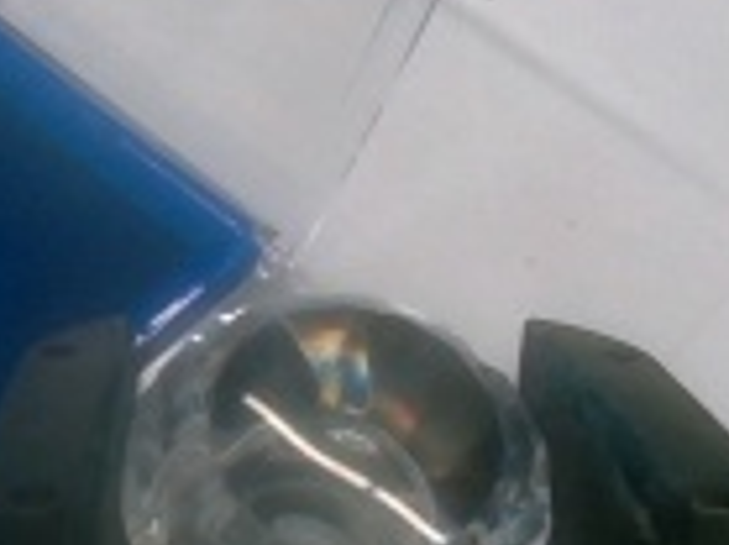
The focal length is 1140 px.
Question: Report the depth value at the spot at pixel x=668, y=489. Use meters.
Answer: approximately 0.078 m

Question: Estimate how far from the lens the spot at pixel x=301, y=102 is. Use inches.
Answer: approximately 8.0 in

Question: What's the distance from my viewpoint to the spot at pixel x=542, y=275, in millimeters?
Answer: approximately 191 mm

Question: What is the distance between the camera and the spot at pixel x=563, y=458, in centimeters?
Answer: approximately 9.3 cm

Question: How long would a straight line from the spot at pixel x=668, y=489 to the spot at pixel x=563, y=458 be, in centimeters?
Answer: approximately 1.5 cm

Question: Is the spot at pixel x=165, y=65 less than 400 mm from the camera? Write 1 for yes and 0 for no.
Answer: 1

